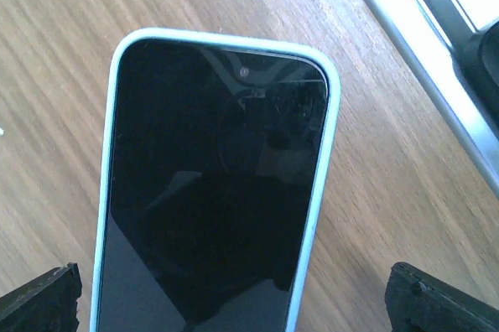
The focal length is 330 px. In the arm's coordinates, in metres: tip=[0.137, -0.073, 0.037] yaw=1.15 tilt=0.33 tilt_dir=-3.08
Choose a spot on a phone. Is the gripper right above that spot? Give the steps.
Phone: pixel (220, 130)
Where the gripper would land: (241, 254)
Error right in the picture ≈ -0.007 m
Error up in the picture ≈ 0.043 m
Picture right, in the arm's axes = (cos(yaw), sin(yaw)) = (cos(1.15), sin(1.15)) = (0.408, 0.913)
Picture up, in the arm's axes = (-sin(yaw), cos(yaw)) = (-0.913, 0.408)
Move = error right * picture right + error up * picture up = -0.007 * (0.408, 0.913) + 0.043 * (-0.913, 0.408) = (-0.042, 0.011) m
Goal = tip + move = (0.137, -0.073) + (-0.042, 0.011) = (0.095, -0.062) m
Distance to move = sqrt((-0.042)^2 + 0.011^2) = 0.043 m
Lined up (within 0.02 m)? 0.043 >= 0.02, so no
